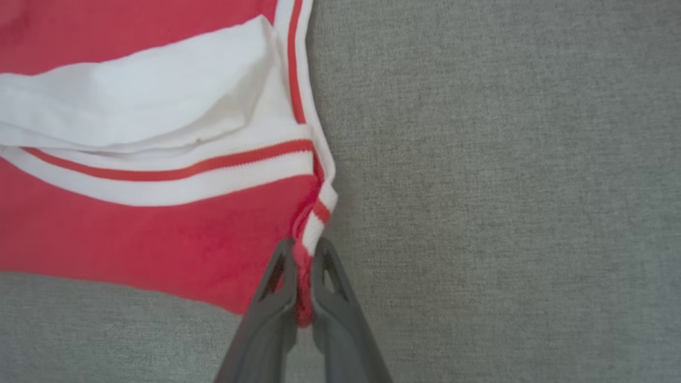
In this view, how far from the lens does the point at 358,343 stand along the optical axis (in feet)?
0.211

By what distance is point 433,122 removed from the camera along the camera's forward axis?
13.7cm

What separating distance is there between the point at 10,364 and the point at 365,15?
22.3 centimetres

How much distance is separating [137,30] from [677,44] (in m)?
0.223

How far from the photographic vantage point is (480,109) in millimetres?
137

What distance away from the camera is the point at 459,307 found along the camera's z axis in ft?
0.414

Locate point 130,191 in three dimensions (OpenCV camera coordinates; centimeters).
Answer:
(-9.0, 0.0, 14.5)

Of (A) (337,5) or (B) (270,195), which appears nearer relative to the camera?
(B) (270,195)

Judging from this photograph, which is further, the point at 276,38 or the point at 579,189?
the point at 276,38

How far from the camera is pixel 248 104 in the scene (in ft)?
0.451

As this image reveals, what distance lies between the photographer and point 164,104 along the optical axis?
0.451 feet

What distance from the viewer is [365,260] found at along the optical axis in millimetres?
131

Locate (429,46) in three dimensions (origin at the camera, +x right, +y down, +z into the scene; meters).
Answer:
(0.035, -0.058, 0.146)

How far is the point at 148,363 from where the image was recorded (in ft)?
0.453

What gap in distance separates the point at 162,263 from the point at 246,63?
3.51 inches

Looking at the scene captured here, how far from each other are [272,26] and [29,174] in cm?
13.0

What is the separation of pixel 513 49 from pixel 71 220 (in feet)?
0.653

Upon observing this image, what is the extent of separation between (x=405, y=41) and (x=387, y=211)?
7.1 centimetres

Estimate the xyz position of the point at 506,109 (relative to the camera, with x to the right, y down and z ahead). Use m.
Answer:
(0.061, -0.030, 0.135)

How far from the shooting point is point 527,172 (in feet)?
0.417
